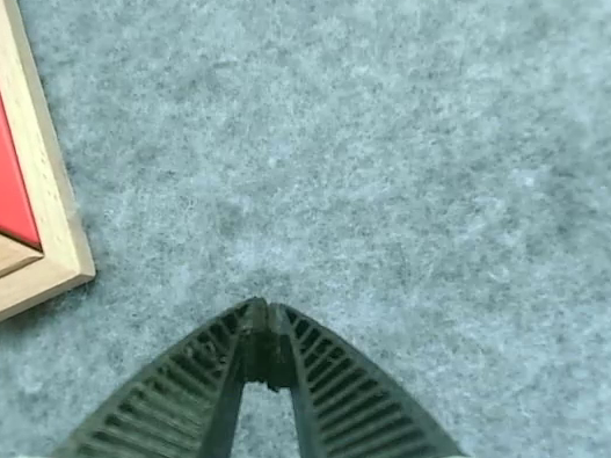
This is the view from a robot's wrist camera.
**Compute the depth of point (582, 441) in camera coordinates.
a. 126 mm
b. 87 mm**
a.

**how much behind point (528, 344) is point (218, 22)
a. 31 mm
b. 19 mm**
a.

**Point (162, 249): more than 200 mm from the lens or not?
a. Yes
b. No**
b.

